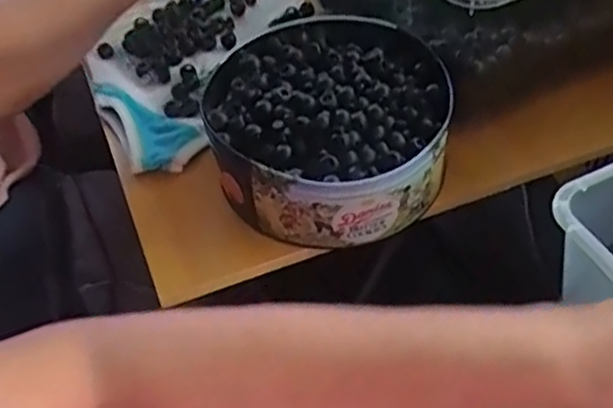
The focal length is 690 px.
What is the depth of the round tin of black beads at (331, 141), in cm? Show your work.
Edge pixels: (201, 116), (452, 116)
Real size ≈ 20.0 cm
Apparent size = 452 − 201 = 251 px
Distance from the camera = focal length × real size ÷ apparent size = 690 × 20.0 ÷ 251 = 55.0 cm
